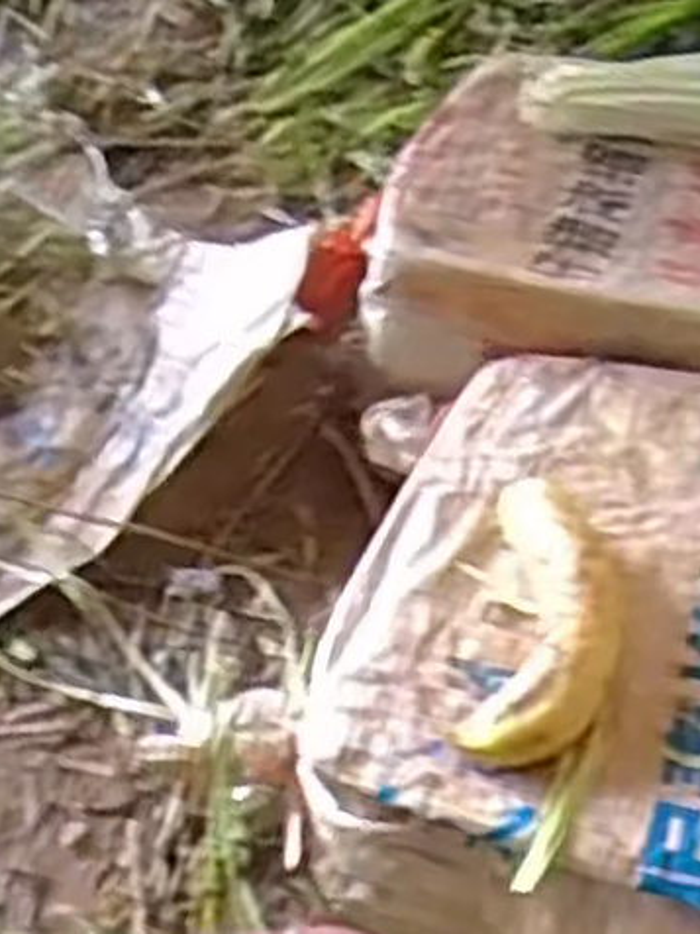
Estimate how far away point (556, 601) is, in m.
0.71
